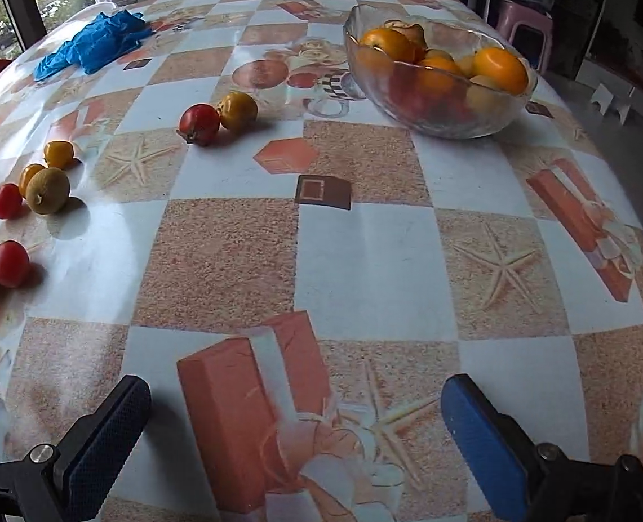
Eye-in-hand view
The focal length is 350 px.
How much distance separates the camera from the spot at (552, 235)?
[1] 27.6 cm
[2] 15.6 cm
2
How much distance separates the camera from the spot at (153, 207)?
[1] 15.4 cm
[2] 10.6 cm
1
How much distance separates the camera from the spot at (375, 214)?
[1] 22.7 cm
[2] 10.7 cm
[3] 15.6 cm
3
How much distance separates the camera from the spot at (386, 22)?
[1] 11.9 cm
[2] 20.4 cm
2
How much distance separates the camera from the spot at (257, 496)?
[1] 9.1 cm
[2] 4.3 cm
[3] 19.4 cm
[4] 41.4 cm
1
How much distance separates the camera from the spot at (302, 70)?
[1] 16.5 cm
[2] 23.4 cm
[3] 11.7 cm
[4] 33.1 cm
2
